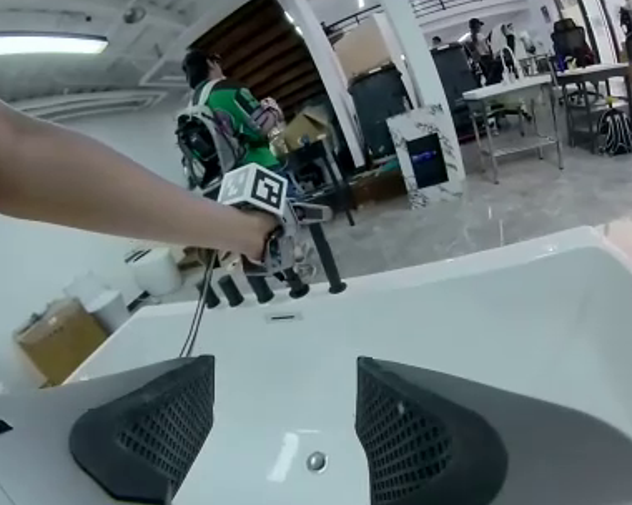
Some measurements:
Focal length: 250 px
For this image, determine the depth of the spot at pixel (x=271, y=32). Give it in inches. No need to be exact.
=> About 106 in.
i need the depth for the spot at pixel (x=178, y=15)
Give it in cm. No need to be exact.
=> About 190 cm.
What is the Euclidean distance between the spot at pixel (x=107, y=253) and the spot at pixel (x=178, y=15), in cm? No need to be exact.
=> About 301 cm.
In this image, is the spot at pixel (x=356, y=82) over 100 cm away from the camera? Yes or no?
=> Yes.
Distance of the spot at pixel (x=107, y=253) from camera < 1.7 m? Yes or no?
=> No.
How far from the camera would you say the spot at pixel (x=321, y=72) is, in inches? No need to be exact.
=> About 98 in.
